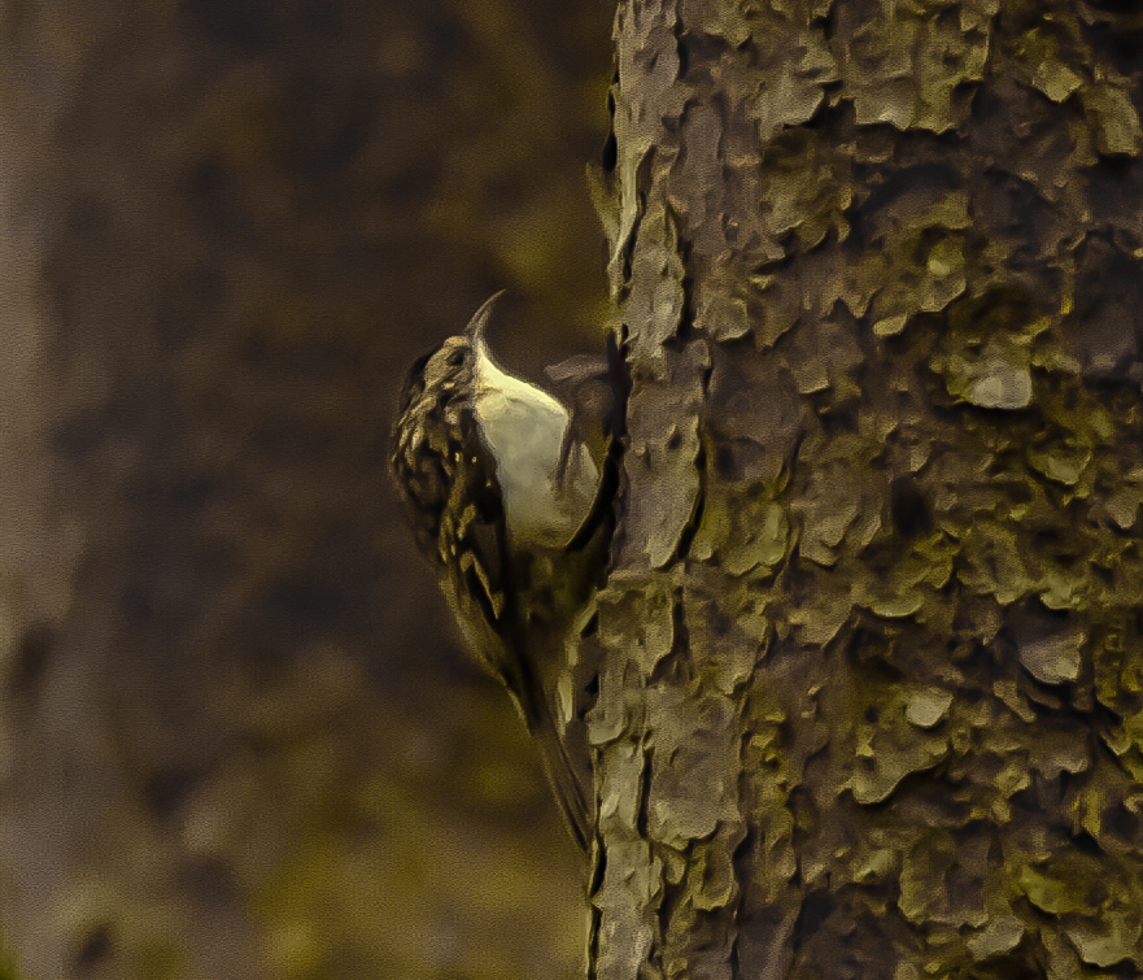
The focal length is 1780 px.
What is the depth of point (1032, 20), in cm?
27.8
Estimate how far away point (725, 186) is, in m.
0.29
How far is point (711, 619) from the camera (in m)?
0.29
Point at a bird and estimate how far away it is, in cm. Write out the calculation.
Pixel: (507, 530)
Edges: (457, 335), (585, 845)
Span in the image = sqrt((585 - 457)^2 + (845 - 335)^2) = 526 px
Real span ≈ 11.3 cm
Depth = focal length * real span / span in the image = 1780 * 11.3 / 526 = 38.2 cm
